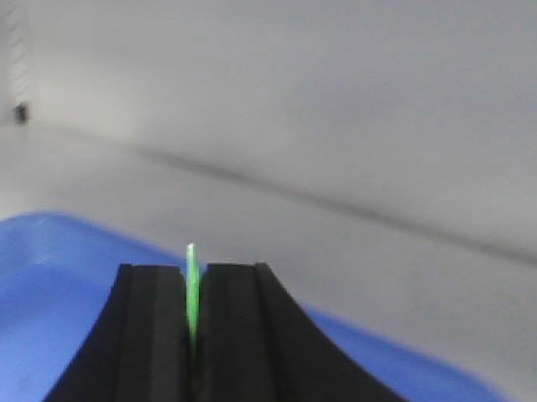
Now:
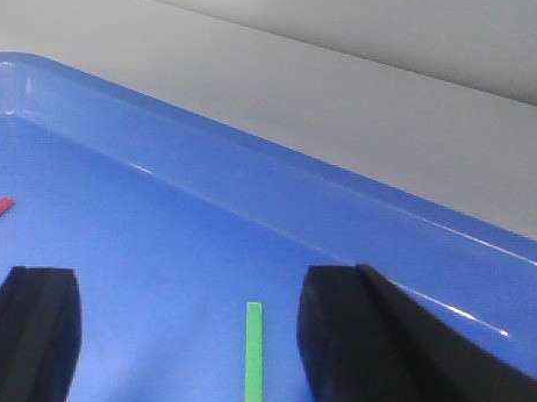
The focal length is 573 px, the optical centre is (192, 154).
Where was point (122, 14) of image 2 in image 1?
[135, 172]
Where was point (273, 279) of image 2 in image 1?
hidden
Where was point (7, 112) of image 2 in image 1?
[39, 260]
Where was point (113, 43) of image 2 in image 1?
[127, 197]
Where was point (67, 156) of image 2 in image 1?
[87, 295]
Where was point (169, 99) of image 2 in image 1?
[171, 245]
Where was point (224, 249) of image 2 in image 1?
hidden
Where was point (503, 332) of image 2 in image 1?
out of view
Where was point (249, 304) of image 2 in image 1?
out of view
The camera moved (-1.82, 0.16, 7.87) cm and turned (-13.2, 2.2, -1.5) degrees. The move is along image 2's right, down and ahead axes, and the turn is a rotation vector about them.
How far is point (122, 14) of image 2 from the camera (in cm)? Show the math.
In image 1: (135, 172)
Lens distortion: small
Corrected for the turn = (135, 172) rotated by (13.2, -2.2, 1.5) degrees = (113, 36)
Disparity in y = 36 − 14 = 22 px
Pixels from centre = 36 − 154 = -118 px
Depth = (focal length × move down − pixels from centre × move ahead) / disparity = (573 × 0.16 − (-118) × 7.87) / 22 = (91.68 − (-928.66)) / 22 = 1020.34 / 22 = 46.4 cm
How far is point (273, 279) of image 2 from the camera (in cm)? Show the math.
In image 1: hidden, so can't triangulate
Depth ≈ 22.9 cm
